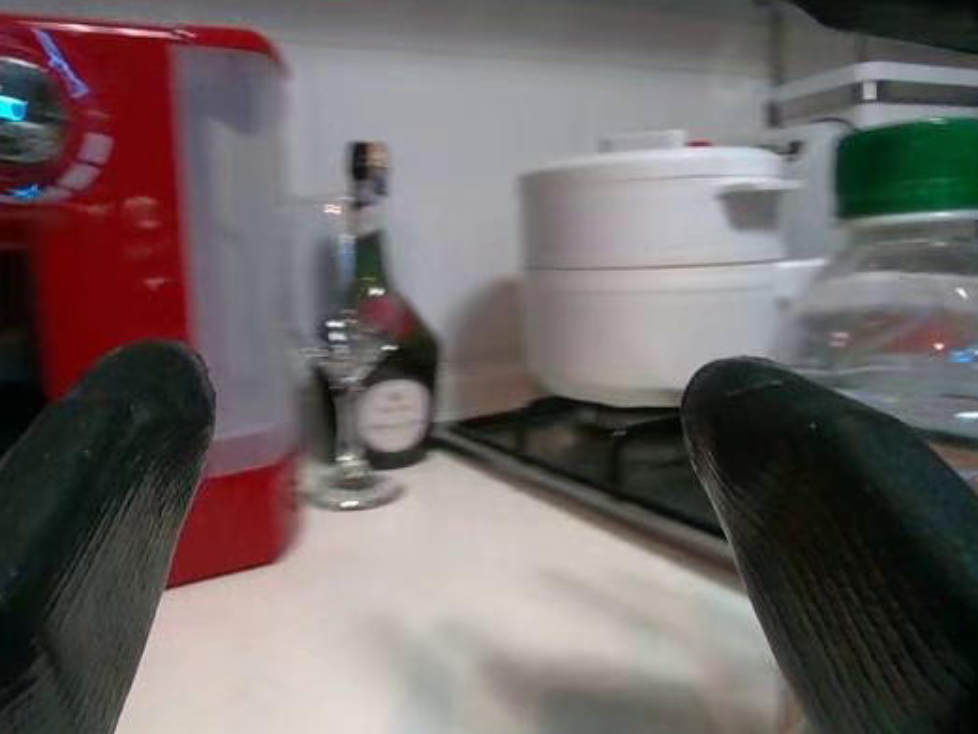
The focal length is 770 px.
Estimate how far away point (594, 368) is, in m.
0.521
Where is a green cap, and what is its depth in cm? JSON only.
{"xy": [915, 164], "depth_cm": 15.3}
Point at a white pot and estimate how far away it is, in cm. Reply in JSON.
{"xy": [652, 293], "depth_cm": 49.8}
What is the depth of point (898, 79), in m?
0.768
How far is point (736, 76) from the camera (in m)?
0.850
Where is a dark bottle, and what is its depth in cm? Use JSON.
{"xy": [385, 355], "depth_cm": 54.1}
